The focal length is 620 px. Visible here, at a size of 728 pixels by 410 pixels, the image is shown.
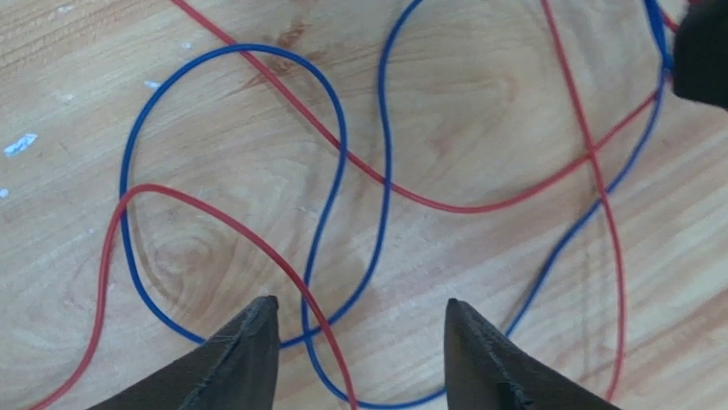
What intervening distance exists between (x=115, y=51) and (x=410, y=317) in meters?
0.112

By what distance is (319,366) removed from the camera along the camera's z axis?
18.3 centimetres

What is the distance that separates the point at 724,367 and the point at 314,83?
0.172 metres

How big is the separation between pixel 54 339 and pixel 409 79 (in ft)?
0.407

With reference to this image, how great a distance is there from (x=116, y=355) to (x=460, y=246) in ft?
0.345

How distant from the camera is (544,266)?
19.8cm

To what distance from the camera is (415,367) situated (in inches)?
7.47

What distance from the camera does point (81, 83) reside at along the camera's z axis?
16.7cm

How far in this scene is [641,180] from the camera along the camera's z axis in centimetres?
20.6

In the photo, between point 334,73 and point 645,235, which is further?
point 645,235

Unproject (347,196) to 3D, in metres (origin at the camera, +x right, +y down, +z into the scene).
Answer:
(-0.005, -0.002, 0.184)

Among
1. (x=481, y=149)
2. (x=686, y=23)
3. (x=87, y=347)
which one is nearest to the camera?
(x=686, y=23)

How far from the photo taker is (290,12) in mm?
179

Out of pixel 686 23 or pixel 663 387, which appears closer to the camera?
pixel 686 23

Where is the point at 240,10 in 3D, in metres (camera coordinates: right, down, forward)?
(-0.034, -0.054, 0.176)

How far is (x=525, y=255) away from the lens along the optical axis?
0.646 feet

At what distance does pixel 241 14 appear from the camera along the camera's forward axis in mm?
176

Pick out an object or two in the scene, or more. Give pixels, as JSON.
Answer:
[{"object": "blue cable", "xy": [386, 130]}]
